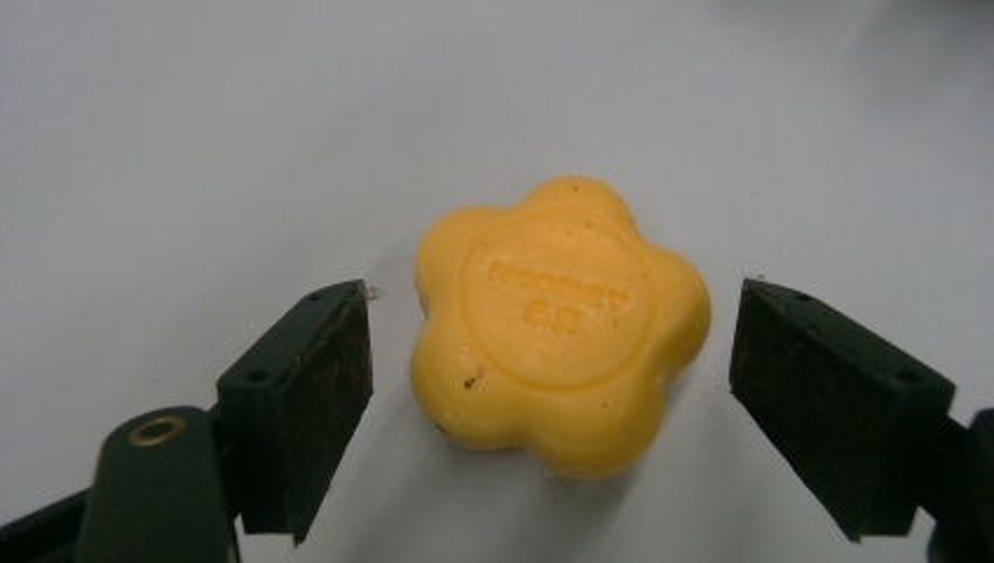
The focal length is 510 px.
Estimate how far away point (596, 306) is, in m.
0.100
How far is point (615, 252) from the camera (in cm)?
10.6
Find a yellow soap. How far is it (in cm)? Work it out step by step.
Position in the image: (568, 308)
Opposite edges: (415, 280), (689, 360)
Apparent span = sqrt((689 - 415)^2 + (360 - 280)^2) = 285 px
True span ≈ 6.0 cm
Distance from the camera = focal length * true span / apparent span = 510 * 6.0 / 285 = 10.7 cm
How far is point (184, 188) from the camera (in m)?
0.153
